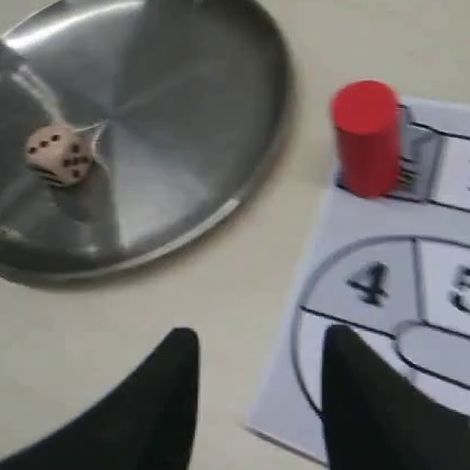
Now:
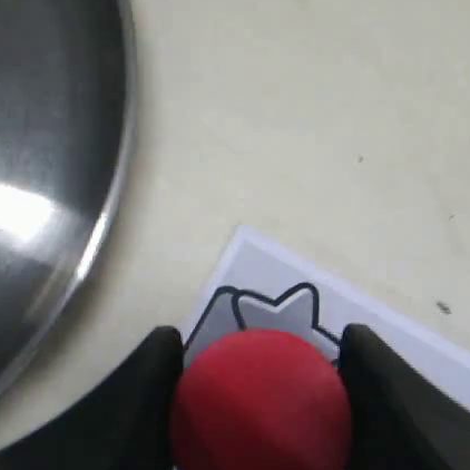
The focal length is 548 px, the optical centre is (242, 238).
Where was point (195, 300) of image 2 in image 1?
hidden
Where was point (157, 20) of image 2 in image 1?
[296, 27]
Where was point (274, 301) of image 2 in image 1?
hidden
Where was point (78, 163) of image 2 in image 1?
[273, 88]
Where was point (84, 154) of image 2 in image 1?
[275, 83]
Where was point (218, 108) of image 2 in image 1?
[337, 53]
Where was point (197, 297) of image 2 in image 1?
hidden
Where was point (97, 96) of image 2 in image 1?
[276, 58]
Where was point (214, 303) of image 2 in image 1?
hidden
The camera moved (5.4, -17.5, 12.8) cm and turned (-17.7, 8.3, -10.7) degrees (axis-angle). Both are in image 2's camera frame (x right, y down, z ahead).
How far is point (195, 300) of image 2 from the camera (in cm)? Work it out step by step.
Same point in image 1: hidden, so can't triangulate
Depth by eye ≈ 18.0 cm
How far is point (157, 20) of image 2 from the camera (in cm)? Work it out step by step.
Same point in image 1: (296, 27)
Lens distortion: small
With the camera's turn undone = (296, 27) rotated by (17.7, -8.3, 10.7) degrees = (282, -188)
Shift in y = -188 - 20 = -208 px
Pixels from centre = -188 - 238 = -426 px
Depth = (focal length * move down - pixels from centre * move ahead) / shift = (548 * (-17.5) - (-426) * 12.8) / (-208) = (-9590 - (-5452.8)) / (-208) = -4137.2 / (-208) = 19.9 cm
